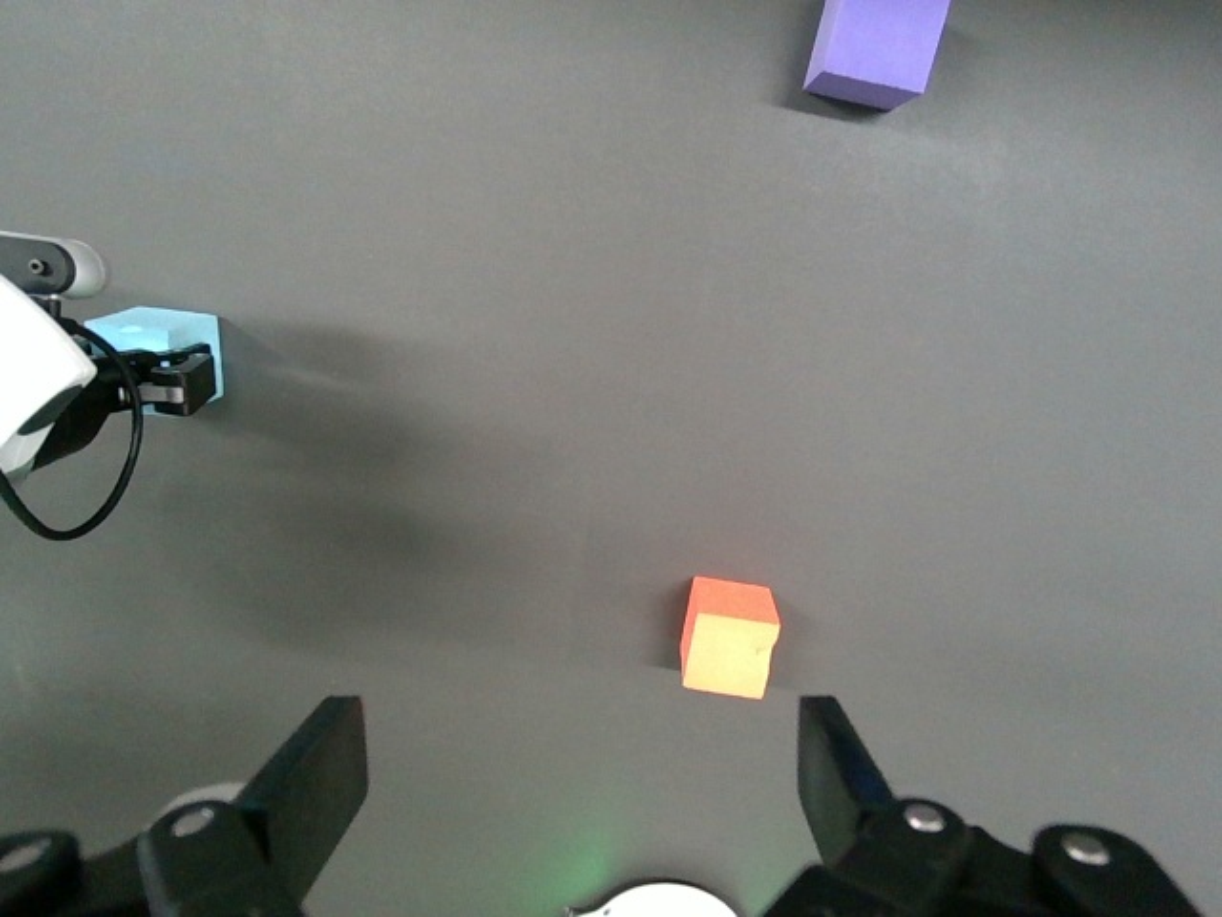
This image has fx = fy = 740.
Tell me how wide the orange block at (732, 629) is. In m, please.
0.064 m.

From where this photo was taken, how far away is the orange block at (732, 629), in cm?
52.7 cm.

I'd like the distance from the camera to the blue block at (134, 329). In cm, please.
49.2 cm.

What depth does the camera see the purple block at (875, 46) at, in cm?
42.5 cm.

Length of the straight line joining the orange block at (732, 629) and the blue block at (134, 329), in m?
0.458 m.

